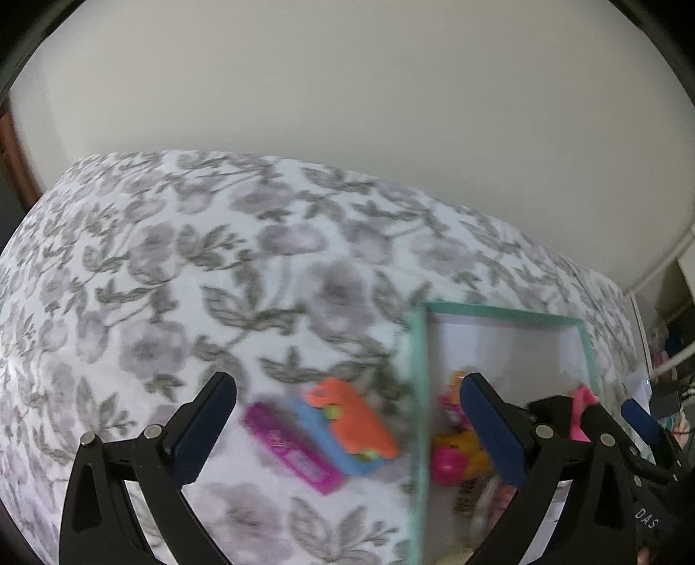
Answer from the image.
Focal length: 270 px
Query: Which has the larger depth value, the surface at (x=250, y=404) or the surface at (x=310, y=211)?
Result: the surface at (x=310, y=211)
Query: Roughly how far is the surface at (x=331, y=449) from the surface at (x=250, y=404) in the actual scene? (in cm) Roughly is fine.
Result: 7 centimeters
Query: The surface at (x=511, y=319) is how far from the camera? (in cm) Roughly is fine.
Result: 22 centimeters
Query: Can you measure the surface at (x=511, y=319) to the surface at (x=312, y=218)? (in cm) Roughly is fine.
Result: 22 centimeters
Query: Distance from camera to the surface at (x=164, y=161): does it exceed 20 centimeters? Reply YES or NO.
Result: YES
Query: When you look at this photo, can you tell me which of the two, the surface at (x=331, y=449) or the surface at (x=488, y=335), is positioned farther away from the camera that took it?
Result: the surface at (x=488, y=335)
